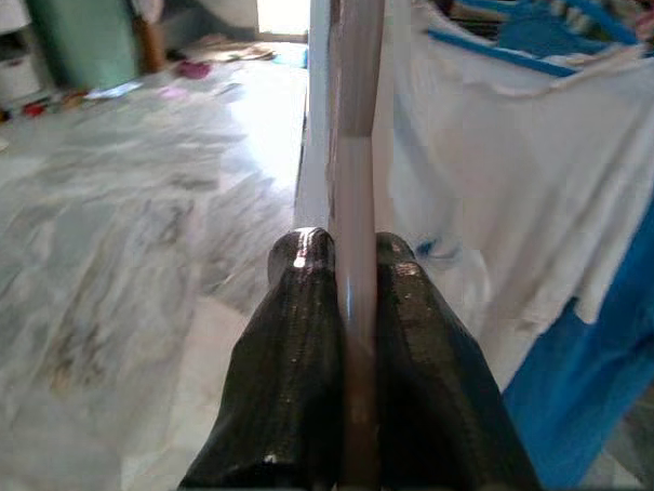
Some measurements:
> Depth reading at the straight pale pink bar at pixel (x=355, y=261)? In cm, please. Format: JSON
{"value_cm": 7.0}
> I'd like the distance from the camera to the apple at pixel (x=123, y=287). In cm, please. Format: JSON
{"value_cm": null}
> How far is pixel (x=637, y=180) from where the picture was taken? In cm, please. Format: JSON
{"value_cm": 40.2}
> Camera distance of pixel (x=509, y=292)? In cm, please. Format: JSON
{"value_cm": 52.6}
